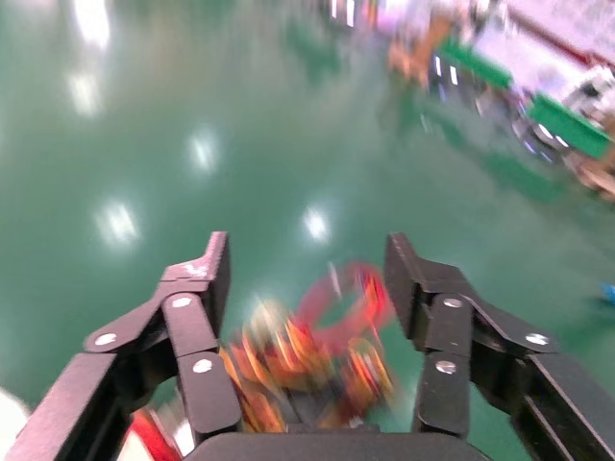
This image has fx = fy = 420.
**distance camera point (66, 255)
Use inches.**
56.5 in

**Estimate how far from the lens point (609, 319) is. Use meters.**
2.940 m

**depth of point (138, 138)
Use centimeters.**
203.8 cm

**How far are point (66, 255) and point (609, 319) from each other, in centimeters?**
330.7 cm

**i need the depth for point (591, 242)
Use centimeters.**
373.6 cm

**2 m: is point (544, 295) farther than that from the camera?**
Yes

